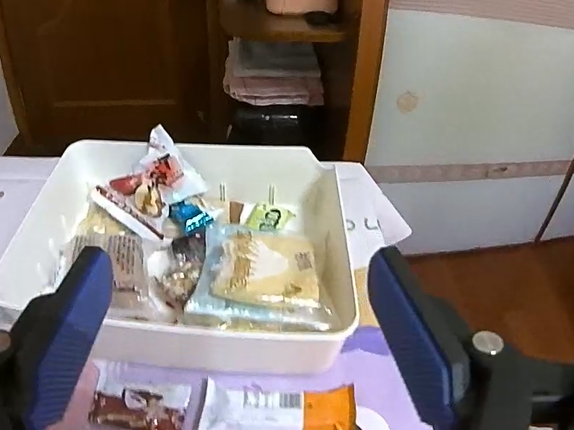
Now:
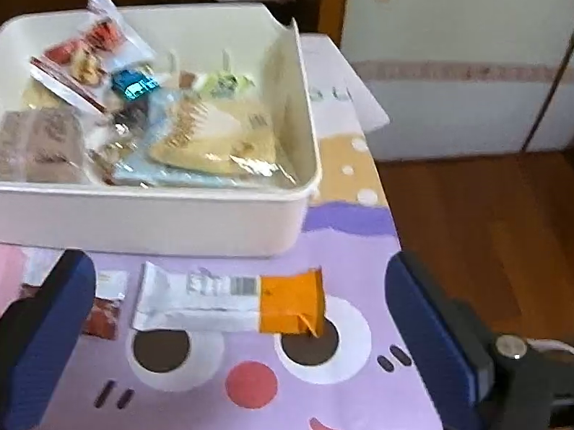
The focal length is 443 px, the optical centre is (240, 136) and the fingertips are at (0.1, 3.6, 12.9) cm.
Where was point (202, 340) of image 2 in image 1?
out of view
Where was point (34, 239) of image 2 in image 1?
[106, 354]
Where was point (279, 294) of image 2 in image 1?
[319, 407]
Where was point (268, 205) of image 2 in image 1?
[316, 342]
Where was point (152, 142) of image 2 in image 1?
[213, 279]
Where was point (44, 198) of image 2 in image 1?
[121, 329]
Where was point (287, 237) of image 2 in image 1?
[327, 360]
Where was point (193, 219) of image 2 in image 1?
[252, 351]
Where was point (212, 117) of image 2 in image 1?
[264, 257]
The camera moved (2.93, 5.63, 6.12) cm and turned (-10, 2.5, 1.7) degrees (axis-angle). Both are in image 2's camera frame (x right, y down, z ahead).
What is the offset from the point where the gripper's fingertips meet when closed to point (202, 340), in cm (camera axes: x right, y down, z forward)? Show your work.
In image 1: out of view, so can't triangulate
Depth by eye ≈ 27.3 cm
Right of the camera ≈ -2.5 cm
Down from the camera ≈ 13.7 cm
From the fingertips = (right, down, depth) - fingertips = (-2.5, 13.7, 27.3) - (0.1, 3.6, 12.9) = (-2.6, 10.1, 14.4) cm
If I closed now, would that point be between the fingertips? no
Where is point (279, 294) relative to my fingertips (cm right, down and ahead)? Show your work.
In image 1: (319, 407)
Lens distortion: too large to triangulate
Depth by eye ≈ 28.1 cm
Right of the camera ≈ 2.6 cm
Down from the camera ≈ 10.5 cm
From the fingertips = (right, down, depth) - fingertips = (2.6, 10.5, 28.1) - (0.1, 3.6, 12.9) = (2.5, 6.9, 15.2) cm
If I closed now, would that point be between the fingertips? no
